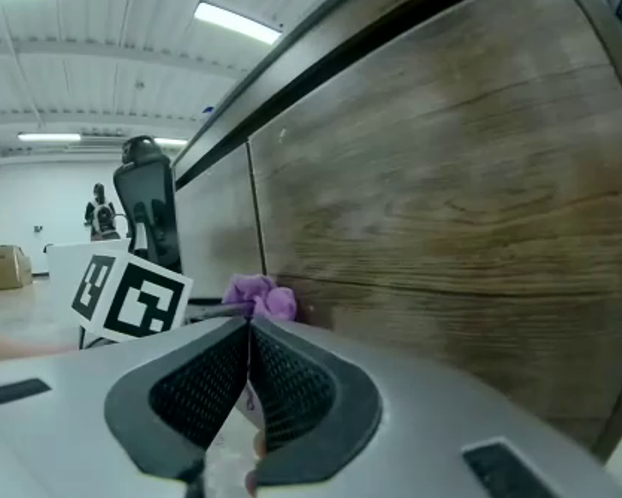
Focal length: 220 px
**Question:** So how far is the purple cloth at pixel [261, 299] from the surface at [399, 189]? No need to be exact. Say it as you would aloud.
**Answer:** Eight inches.

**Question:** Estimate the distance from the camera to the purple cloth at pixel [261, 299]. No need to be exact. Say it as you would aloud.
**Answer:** Eleven inches.

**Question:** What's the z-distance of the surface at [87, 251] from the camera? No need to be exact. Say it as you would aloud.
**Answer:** Forty-two inches.

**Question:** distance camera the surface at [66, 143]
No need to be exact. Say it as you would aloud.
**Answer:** Ninety-three inches.

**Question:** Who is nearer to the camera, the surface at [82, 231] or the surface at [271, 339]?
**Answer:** The surface at [271, 339].

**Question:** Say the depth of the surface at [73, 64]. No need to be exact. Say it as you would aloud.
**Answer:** Forty-five inches.

